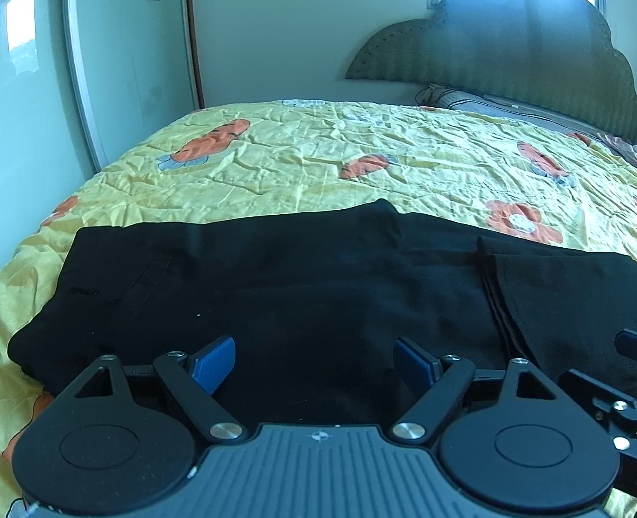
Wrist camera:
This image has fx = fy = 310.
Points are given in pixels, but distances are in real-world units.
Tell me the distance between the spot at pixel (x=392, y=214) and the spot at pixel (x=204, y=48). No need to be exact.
I get 145 cm.
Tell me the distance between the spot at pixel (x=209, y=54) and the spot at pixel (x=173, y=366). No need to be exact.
I get 156 cm.
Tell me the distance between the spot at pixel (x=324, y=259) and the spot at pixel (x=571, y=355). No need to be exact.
I get 19 cm.
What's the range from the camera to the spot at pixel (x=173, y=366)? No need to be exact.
Maybe 9 cm.
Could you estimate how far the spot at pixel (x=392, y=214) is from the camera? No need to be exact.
Estimated at 25 cm.
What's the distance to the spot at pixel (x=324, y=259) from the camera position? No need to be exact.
Somewhere near 22 cm.
